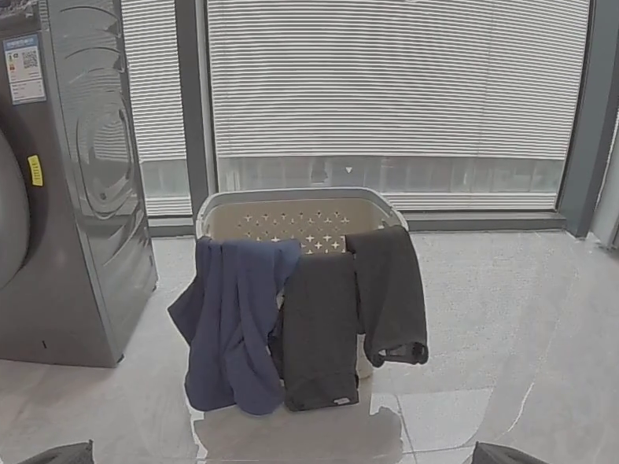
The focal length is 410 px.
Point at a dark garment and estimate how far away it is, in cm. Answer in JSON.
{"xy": [226, 312], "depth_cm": 68.1}
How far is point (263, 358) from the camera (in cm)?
69.8
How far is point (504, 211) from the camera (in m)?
1.534
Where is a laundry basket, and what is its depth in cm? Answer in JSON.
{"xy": [310, 215], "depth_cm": 91.2}
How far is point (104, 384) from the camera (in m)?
0.836
